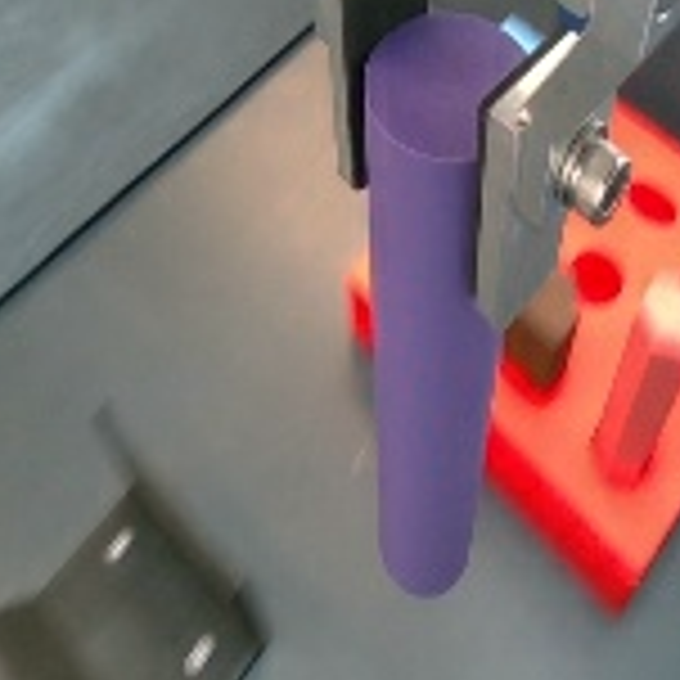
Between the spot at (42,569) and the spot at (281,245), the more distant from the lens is the spot at (281,245).
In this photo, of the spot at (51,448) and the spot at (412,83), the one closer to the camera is the spot at (412,83).
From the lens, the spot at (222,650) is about 0.410 m away.
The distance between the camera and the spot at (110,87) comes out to 0.576 m.
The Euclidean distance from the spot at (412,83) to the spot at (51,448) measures 0.423 m.
